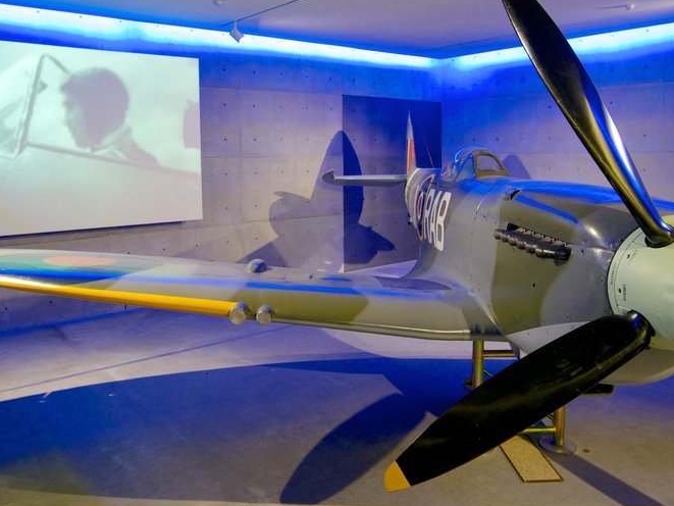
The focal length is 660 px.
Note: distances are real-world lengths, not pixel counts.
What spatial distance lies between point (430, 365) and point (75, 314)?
401cm

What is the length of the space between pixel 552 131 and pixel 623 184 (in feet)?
22.5

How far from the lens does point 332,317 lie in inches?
147

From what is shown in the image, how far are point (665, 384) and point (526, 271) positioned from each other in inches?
96.9

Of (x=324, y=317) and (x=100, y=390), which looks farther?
(x=100, y=390)

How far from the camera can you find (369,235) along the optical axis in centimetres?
1002

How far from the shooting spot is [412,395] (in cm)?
497

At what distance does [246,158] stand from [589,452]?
5826 millimetres

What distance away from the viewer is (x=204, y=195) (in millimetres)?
8191

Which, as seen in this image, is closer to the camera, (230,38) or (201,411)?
(201,411)

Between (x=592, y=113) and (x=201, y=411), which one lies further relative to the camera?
(x=201, y=411)

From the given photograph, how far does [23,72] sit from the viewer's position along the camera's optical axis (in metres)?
6.69

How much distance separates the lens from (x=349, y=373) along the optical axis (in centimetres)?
550

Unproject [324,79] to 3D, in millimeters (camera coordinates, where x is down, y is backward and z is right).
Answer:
(-2420, -9183, -161)

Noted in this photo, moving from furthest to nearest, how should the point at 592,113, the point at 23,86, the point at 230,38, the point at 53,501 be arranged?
the point at 230,38
the point at 23,86
the point at 53,501
the point at 592,113

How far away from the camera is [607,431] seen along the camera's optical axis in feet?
14.1

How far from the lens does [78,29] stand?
278 inches

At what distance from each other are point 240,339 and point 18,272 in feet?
9.54

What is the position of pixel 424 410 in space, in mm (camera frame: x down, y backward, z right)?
(1123, -4666, 628)

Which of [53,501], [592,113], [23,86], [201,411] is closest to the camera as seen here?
[592,113]

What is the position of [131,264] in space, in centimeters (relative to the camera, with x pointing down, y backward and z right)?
(7, -421, -128)

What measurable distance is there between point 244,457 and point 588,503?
1986 millimetres

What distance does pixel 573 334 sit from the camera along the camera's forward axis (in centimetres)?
271
